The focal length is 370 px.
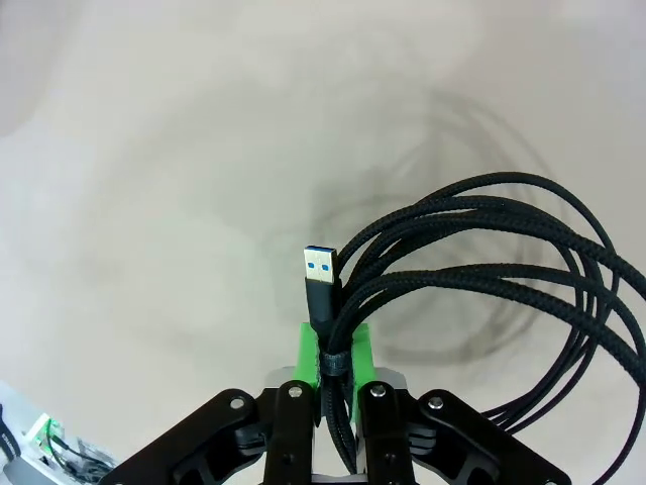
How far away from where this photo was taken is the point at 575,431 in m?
0.214

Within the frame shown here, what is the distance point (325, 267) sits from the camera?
12.2cm

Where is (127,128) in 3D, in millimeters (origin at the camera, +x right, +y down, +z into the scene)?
(-111, -69, 178)

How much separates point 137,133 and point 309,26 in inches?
4.28

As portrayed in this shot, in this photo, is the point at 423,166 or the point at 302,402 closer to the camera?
the point at 302,402

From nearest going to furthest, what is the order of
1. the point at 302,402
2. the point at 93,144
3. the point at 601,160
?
1. the point at 302,402
2. the point at 601,160
3. the point at 93,144

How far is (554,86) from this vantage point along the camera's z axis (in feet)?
0.479

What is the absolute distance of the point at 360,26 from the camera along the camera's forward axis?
0.150 metres

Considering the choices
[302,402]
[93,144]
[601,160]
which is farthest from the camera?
[93,144]

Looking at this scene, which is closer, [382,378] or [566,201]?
[382,378]

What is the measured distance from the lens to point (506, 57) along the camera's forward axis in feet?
0.478

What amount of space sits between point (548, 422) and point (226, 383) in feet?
0.768

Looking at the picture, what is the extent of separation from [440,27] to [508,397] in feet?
0.729

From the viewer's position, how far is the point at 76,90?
0.173 meters

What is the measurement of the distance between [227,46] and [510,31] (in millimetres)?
141

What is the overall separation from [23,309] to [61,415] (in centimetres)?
13.0

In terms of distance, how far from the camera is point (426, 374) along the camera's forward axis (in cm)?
20.7

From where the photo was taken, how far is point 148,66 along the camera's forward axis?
16.6 centimetres

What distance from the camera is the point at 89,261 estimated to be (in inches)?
8.26

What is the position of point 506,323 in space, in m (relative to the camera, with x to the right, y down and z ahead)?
(0.105, 0.042, 0.190)

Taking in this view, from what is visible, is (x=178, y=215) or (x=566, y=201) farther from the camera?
(x=178, y=215)

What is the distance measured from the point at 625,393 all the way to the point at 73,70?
452 millimetres

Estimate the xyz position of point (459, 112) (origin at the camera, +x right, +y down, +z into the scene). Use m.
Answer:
(0.065, -0.066, 0.158)
